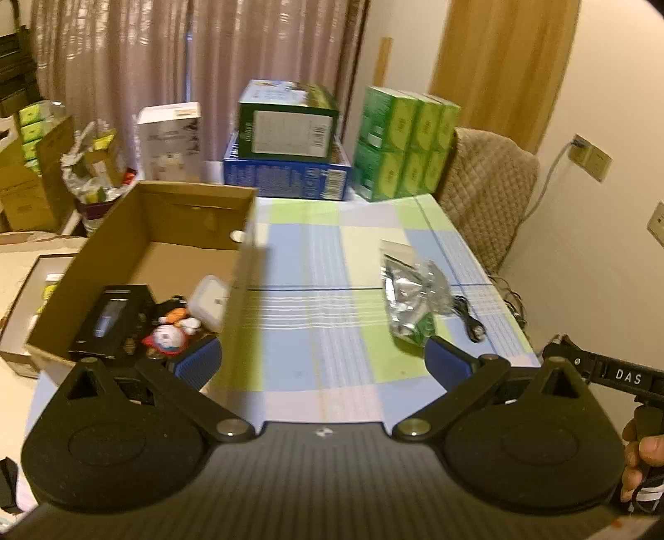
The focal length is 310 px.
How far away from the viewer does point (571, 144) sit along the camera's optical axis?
69.4cm

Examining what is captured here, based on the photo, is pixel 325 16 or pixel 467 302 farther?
pixel 325 16

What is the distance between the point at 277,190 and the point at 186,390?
0.625 meters

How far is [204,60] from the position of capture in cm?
120.2

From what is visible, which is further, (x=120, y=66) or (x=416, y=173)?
(x=120, y=66)

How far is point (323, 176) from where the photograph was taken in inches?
25.87

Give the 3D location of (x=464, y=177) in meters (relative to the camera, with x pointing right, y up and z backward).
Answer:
(0.426, 0.259, -0.850)

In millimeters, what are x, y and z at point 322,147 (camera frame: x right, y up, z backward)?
(-3, 239, -613)

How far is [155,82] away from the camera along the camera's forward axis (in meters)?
1.222

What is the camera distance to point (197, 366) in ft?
0.362

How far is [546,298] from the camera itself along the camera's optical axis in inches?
34.56

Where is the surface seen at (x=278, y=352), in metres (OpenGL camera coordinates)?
(-0.061, -0.120, -0.403)

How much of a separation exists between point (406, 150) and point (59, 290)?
0.711 metres

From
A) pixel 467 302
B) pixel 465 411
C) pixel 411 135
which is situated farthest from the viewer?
pixel 411 135

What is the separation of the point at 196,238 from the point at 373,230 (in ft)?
1.165

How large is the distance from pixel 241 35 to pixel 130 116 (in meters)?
0.722

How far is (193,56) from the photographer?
3.774 feet

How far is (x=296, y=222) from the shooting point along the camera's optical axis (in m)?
0.625

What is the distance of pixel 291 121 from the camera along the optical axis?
0.565m

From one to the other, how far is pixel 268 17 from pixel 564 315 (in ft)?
5.768

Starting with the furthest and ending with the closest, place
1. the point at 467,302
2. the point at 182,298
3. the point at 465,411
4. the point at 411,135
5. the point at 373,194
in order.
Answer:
the point at 373,194 > the point at 411,135 > the point at 467,302 > the point at 182,298 > the point at 465,411

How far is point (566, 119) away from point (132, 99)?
1.934 meters

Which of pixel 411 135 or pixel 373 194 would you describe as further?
pixel 373 194
